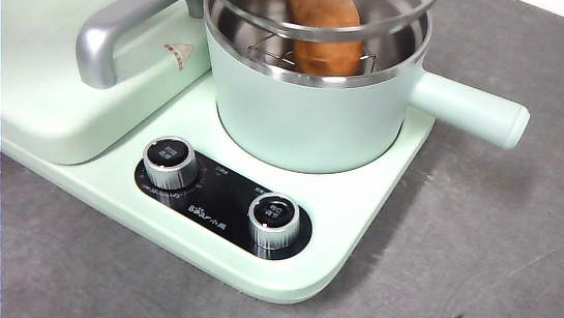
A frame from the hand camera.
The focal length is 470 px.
object width the pot handle at (491, 117)	0.03 meters
distance from camera to the pot handle at (491, 117)	0.31 meters
the pot handle at (491, 117) measured length	0.08 meters
the chrome handle at (101, 29) range from camera	0.30 meters
